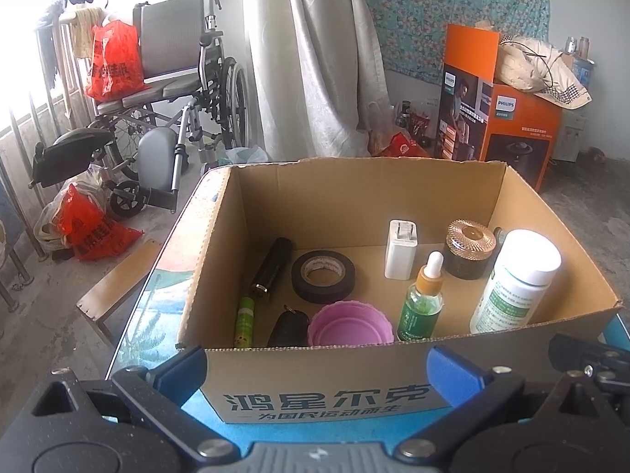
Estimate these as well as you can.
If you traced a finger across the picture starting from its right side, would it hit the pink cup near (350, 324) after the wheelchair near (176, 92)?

No.

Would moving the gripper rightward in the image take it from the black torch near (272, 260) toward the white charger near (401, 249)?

Yes.

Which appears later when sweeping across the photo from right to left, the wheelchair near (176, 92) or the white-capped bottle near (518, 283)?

The wheelchair.

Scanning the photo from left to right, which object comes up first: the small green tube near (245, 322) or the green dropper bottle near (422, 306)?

The small green tube.

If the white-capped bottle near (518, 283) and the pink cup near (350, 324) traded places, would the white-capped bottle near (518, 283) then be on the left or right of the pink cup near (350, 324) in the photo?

Left.

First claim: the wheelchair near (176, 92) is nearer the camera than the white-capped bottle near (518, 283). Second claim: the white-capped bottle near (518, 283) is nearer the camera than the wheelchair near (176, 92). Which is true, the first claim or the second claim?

The second claim.

